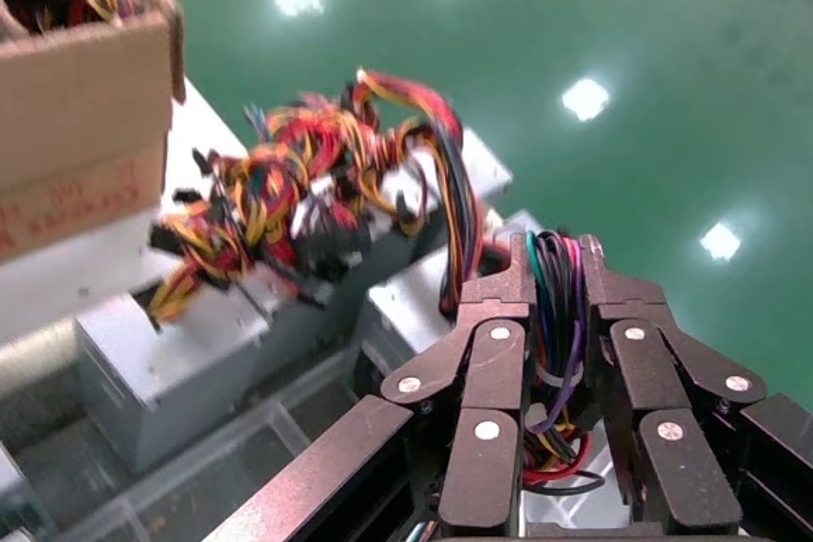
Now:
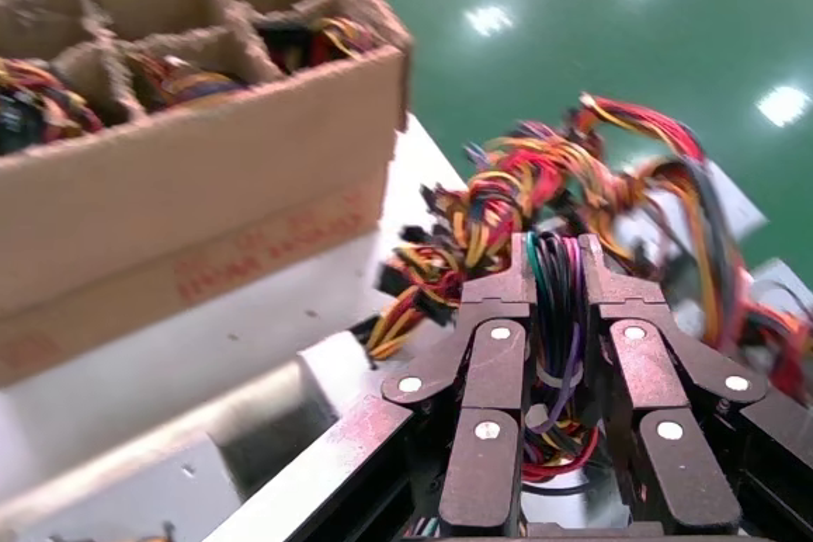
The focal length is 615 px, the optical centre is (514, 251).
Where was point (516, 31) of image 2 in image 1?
[321, 12]
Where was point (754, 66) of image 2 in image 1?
[554, 60]
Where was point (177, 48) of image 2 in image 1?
out of view
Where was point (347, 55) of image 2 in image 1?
[107, 18]
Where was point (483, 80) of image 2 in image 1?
[288, 62]
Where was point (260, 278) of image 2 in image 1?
[19, 257]
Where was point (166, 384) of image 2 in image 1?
out of view
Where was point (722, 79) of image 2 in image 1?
[525, 70]
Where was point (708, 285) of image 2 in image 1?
[454, 230]
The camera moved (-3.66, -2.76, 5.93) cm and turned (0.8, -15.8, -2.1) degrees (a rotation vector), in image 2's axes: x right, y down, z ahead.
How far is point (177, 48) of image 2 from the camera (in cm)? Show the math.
In image 1: out of view, so can't triangulate
Depth ≈ 46.2 cm
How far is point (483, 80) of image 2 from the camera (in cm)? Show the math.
In image 1: (288, 62)
Lens distortion: small
Corrected for the turn = (288, 62) rotated by (-0.8, 15.8, 2.1) degrees = (474, 77)
Parallax in x = 474 - 483 = -9 px, too small to triangulate
Depth ≈ 191.5 cm
